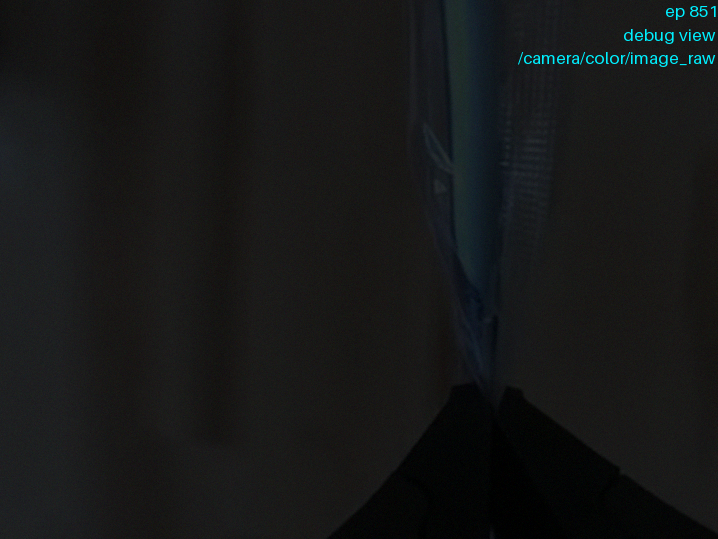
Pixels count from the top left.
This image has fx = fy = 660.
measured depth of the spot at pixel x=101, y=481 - 313 millimetres.
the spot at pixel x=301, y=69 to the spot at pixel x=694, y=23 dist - 152 millimetres.
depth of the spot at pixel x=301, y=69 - 279 millimetres.
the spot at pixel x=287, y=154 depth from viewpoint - 281 millimetres.
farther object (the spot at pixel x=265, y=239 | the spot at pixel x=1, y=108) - The spot at pixel x=1, y=108.
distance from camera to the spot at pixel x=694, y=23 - 226 millimetres.
